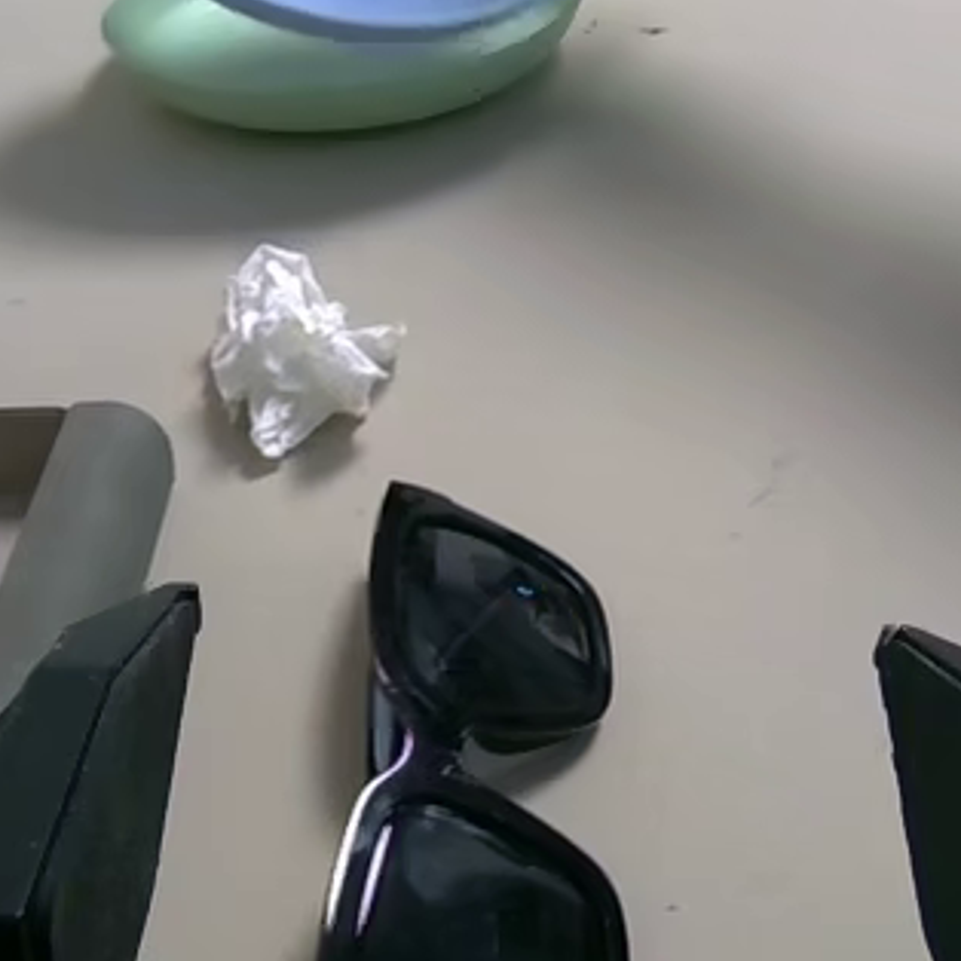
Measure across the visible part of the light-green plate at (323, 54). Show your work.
Physical span ≈ 16.4 cm
Edge pixels: (107, 45), (541, 64)
Span in the image = √((541 - 107)² + (64 - 45)²) = 434 px
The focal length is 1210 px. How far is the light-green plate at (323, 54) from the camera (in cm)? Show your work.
Distance from the camera = focal length × physical span / span in the image = 1210 × 16.4 / 434 = 45.7 cm
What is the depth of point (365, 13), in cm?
39.1
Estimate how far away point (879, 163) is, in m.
0.413
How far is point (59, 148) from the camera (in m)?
0.454
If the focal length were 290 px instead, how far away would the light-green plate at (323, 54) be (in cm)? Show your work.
Distance from the camera = focal length × physical span / span in the image = 290 × 16.4 / 434 = 11.0 cm
